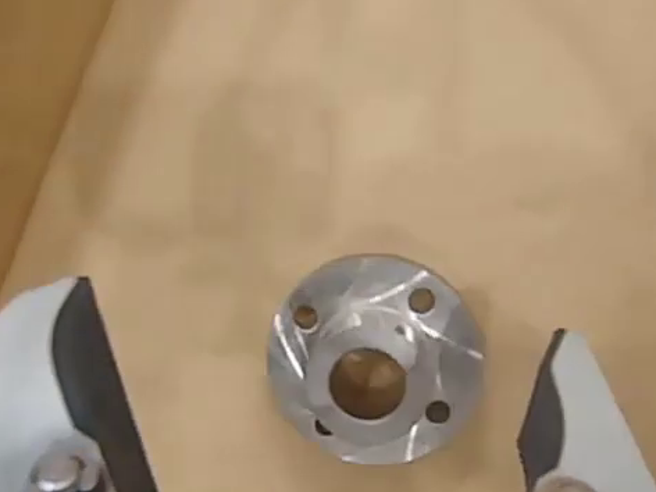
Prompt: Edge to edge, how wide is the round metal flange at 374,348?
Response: Close to 5.6 centimetres.

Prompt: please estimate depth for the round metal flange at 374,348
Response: About 17.5 centimetres.

